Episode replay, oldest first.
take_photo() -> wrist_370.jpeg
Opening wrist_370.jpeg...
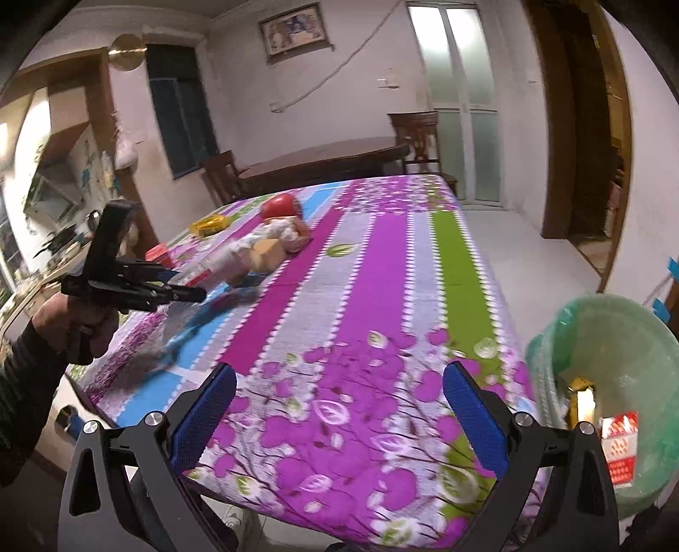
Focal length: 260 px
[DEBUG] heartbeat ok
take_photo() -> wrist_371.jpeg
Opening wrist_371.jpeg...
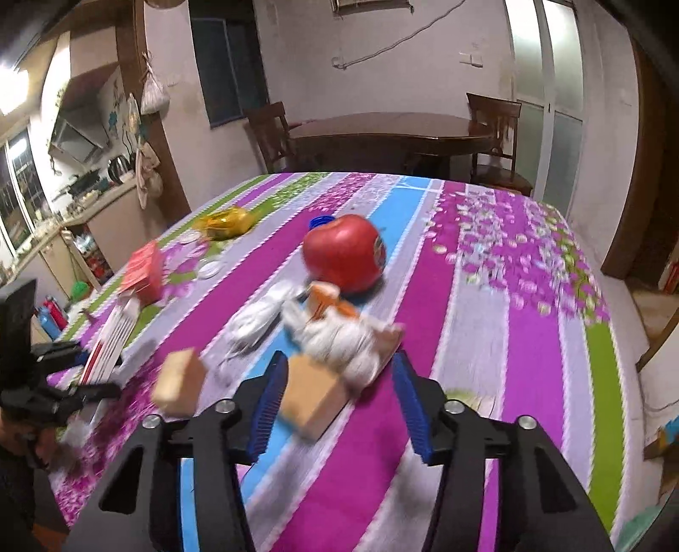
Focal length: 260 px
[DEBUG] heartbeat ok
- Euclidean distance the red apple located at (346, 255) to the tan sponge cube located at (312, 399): 114 mm
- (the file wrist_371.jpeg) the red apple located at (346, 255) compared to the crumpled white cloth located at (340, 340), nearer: the crumpled white cloth
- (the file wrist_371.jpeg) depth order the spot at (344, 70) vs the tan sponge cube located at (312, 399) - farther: the spot at (344, 70)
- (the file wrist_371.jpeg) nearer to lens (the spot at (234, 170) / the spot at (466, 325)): the spot at (466, 325)
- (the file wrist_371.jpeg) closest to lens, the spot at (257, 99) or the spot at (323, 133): the spot at (323, 133)
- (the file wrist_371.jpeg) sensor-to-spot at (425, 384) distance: 89 mm
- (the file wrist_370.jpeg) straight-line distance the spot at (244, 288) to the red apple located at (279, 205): 171 mm
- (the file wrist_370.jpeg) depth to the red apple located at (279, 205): 409 mm
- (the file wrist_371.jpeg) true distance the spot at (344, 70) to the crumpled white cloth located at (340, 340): 2139 mm
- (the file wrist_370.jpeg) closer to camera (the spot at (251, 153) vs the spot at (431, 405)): the spot at (431, 405)
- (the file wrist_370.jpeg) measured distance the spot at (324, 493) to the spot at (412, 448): 57 mm
